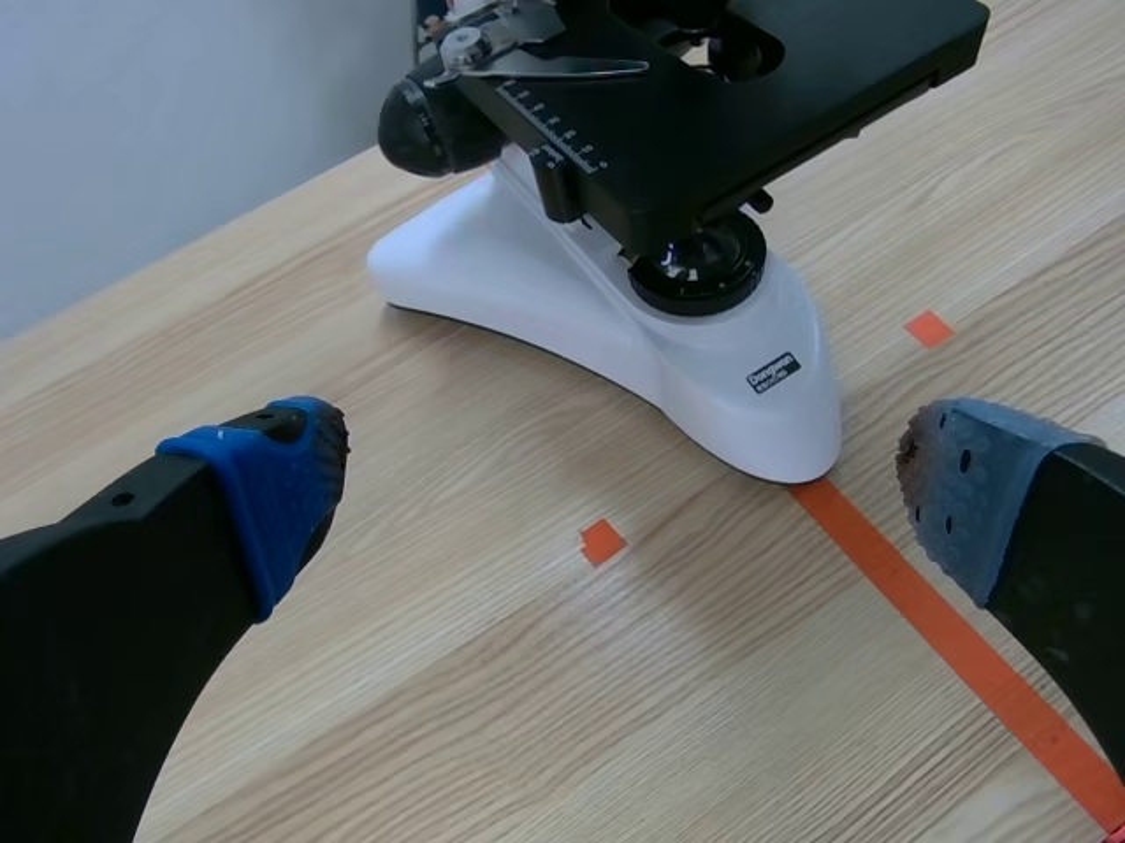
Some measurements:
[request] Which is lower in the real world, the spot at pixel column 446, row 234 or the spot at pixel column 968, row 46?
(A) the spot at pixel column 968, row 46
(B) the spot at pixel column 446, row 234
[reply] (B) the spot at pixel column 446, row 234
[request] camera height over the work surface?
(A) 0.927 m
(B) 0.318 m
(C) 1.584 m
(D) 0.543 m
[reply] (B) 0.318 m
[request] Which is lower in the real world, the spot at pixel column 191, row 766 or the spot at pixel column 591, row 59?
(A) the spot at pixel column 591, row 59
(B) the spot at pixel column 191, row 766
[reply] (B) the spot at pixel column 191, row 766
